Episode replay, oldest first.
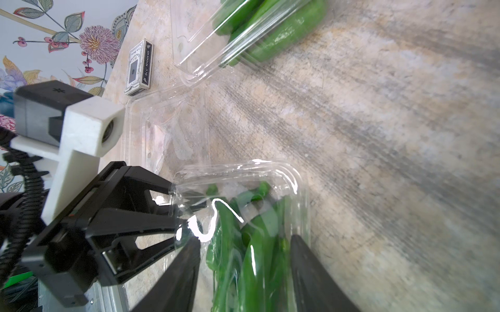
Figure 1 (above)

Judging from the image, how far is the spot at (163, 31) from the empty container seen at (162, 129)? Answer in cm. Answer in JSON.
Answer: {"answer_cm": 17.9}
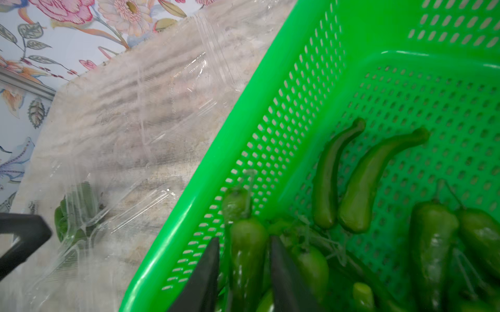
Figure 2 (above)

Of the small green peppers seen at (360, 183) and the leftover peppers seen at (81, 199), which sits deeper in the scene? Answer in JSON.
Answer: {"answer": "leftover peppers"}
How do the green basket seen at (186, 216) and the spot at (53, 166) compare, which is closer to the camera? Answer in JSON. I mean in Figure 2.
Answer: {"answer": "green basket seen at (186, 216)"}
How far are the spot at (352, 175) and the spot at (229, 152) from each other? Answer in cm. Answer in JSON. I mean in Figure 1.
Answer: {"answer_cm": 12.4}
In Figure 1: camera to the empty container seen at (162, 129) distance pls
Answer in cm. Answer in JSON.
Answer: {"answer_cm": 29.0}
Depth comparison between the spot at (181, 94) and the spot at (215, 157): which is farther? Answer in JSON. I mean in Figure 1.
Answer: {"answer": "spot at (181, 94)"}
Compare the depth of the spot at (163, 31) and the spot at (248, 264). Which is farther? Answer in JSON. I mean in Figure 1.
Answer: {"answer": "spot at (163, 31)"}
